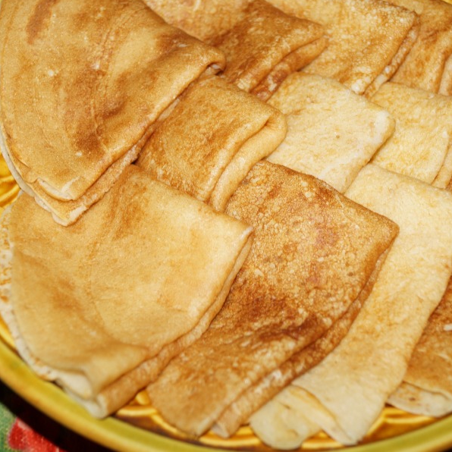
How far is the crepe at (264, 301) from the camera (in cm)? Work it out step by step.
Edge pixels: (331, 186), (189, 435)
Actual size: about 12.0 cm
Size in the image = sqrt((331 - 189)^2 + (435 - 186)^2) = 287 px
Focal length: about 950 px
Depth = focal length * actual size / size in the image = 950 * 12.0 / 287 = 39.7 cm
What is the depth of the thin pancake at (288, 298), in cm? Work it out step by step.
Edge pixels: (331, 187), (189, 435)
Actual size: about 12.0 cm
Size in the image = sqrt((331 - 189)^2 + (435 - 187)^2) = 286 px
Depth = focal length * actual size / size in the image = 950 * 12.0 / 286 = 39.9 cm
